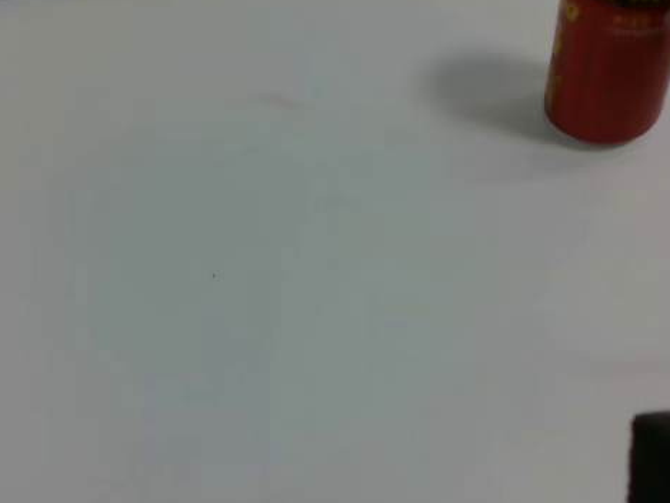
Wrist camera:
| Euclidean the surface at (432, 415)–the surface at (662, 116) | 8.7 inches |
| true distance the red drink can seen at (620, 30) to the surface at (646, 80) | 1.5 inches |
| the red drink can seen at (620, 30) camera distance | 16.2 inches |
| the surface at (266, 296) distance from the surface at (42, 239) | 5.0 inches |
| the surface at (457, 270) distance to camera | 16.8 inches |
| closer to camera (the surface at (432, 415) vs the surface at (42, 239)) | The surface at (432, 415) |
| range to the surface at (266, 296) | 16.8 inches |
